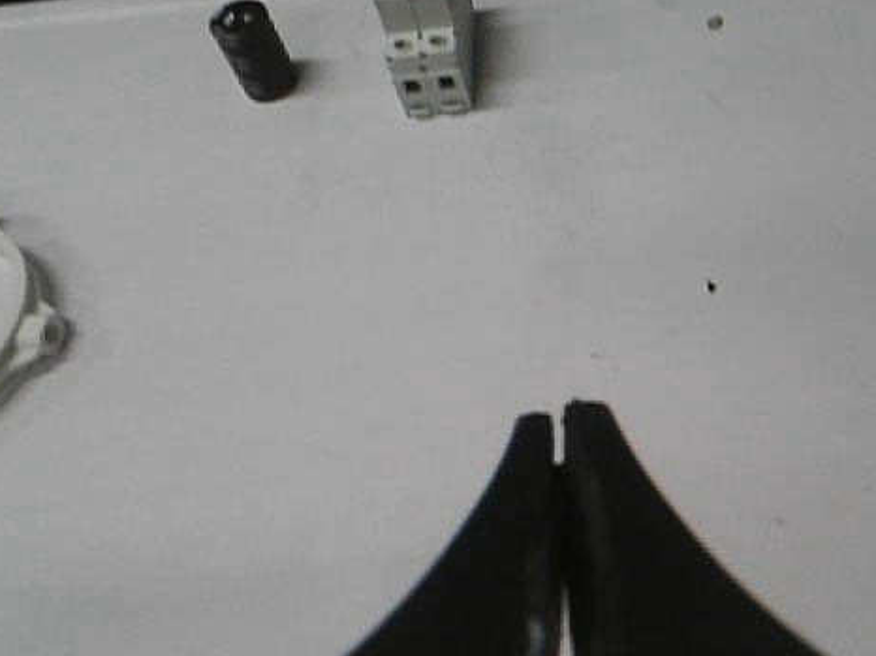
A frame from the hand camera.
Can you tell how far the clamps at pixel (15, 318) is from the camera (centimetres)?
The depth is 40.8 cm.

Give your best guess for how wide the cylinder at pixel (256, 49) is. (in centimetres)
About 3.0 cm.

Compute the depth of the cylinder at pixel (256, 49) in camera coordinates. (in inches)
I'd say 18.8 in.

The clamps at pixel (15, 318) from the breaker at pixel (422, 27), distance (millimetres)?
Looks like 224 mm.

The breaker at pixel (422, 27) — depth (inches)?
Roughly 17.9 in.

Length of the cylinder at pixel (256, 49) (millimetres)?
close to 55 mm

